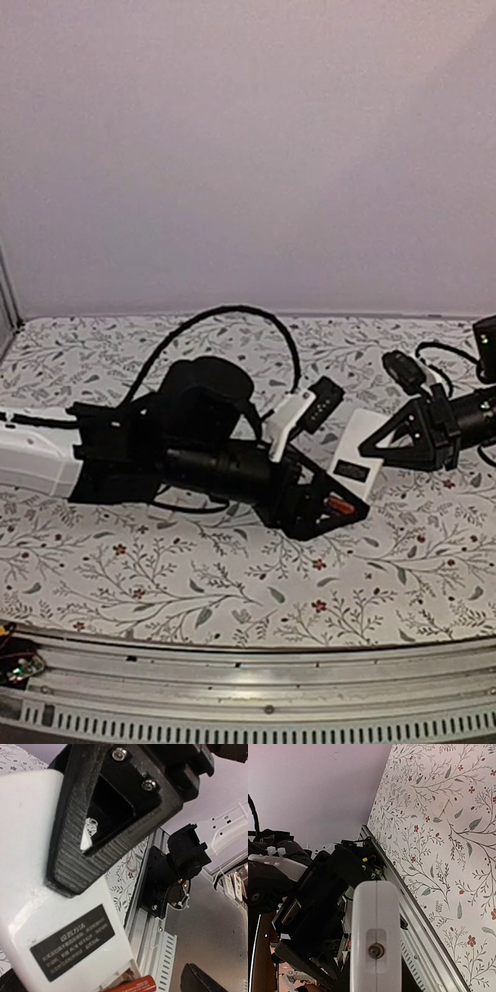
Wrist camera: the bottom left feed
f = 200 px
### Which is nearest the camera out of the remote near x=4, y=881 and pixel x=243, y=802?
the remote near x=4, y=881

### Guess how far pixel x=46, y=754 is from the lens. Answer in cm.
roughly 50.6 centimetres

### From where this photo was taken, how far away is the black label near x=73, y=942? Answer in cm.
roughly 7.5 centimetres

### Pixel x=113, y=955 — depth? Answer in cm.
roughly 8.8 centimetres

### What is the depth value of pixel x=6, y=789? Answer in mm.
roughly 62 millimetres

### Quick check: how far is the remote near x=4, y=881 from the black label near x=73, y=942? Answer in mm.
roughly 35 millimetres

